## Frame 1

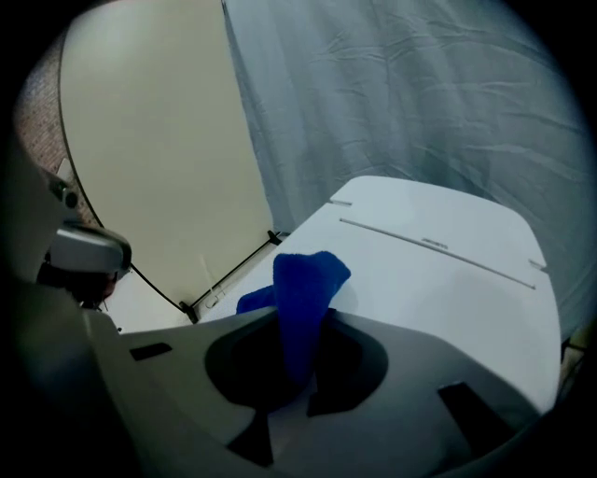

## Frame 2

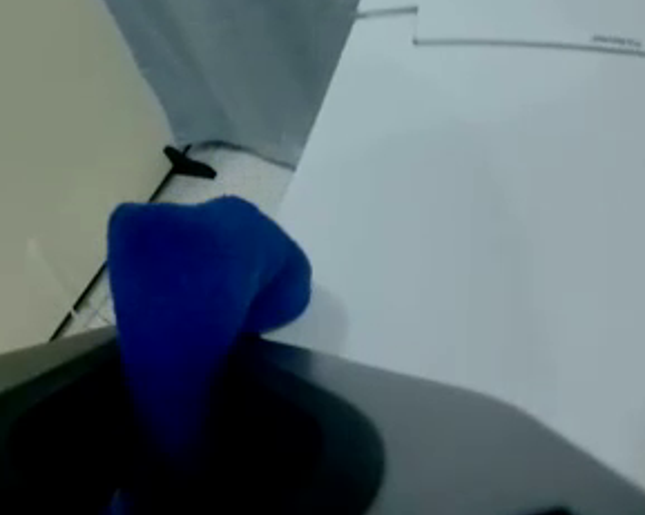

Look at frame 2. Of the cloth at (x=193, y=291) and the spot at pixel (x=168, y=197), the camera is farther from the spot at pixel (x=168, y=197).
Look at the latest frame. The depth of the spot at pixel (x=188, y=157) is 33.7 inches.
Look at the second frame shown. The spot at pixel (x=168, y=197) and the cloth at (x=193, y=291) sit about 34.1 inches from each other.
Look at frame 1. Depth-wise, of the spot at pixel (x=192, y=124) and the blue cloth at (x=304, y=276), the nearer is the blue cloth at (x=304, y=276).
